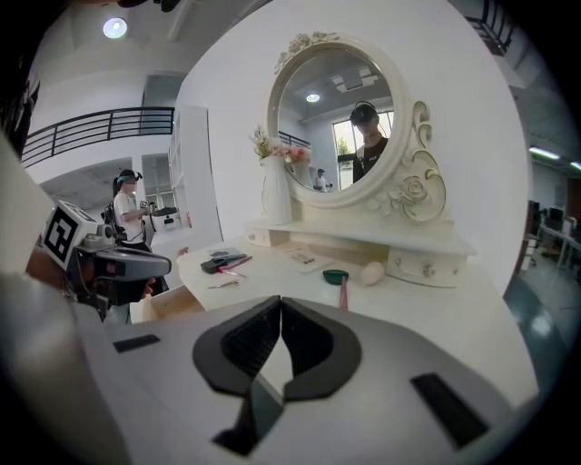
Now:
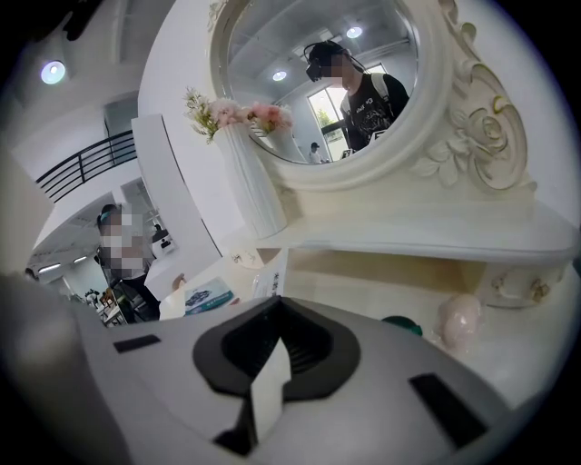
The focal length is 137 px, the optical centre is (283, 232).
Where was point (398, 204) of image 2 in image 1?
[355, 222]
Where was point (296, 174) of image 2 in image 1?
[304, 194]
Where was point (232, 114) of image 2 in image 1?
[279, 151]
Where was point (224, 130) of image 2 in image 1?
[272, 158]
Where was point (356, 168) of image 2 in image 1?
[336, 198]
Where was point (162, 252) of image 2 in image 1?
[163, 227]
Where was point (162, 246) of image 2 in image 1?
[165, 222]
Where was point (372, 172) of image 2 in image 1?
[343, 202]
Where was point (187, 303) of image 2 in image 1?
[211, 256]
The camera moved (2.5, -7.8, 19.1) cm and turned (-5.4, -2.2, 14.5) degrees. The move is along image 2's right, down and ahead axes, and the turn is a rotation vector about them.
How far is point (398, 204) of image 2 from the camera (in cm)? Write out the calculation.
Match in image 1: (355, 222)
Lens distortion: too large to triangulate
Estimated depth ≈ 18.6 cm
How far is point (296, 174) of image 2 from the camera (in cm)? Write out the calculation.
Match in image 1: (304, 194)
Lens distortion: small
Corrected for the turn = (304, 194) rotated by (5.4, 2.2, -14.5) degrees = (298, 175)
Shift in x = 298 - 296 = 2 px, too small to triangulate
Estimated depth ≈ 27.1 cm
